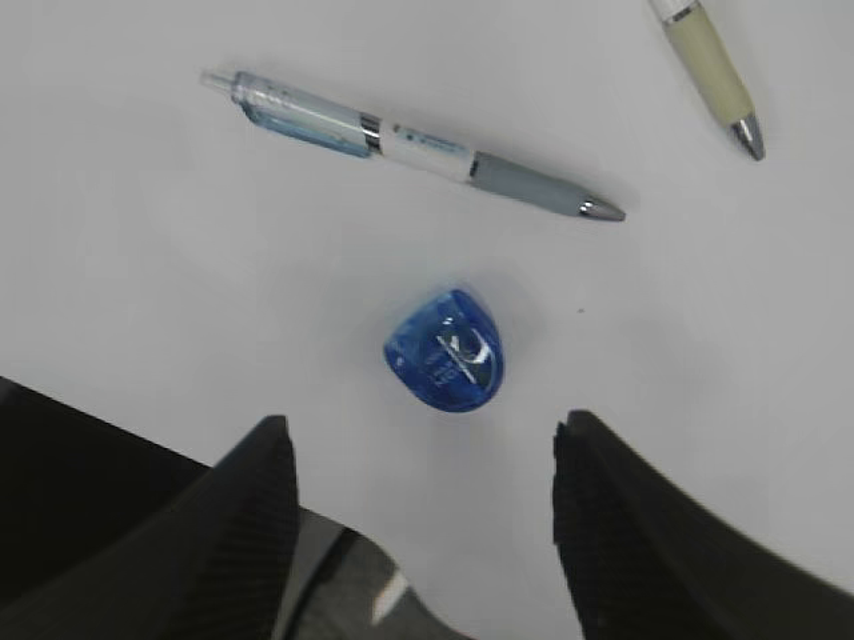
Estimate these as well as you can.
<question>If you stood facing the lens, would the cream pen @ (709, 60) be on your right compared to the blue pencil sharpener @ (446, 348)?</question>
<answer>No</answer>
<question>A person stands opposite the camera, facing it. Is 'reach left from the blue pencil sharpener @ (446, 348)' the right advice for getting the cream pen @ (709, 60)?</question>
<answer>Yes</answer>
